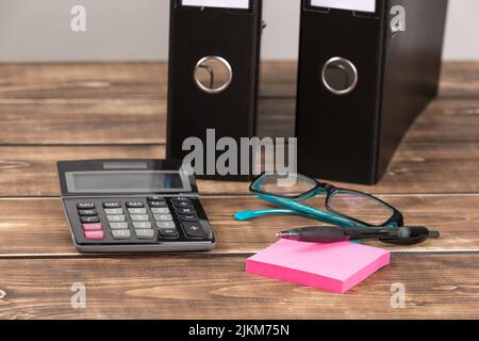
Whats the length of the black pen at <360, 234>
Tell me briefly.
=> Around 0.12 m, longest side.
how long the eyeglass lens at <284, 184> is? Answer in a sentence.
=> It comes to about 0.05 m.
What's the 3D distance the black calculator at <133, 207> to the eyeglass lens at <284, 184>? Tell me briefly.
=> roughly 0.16 m
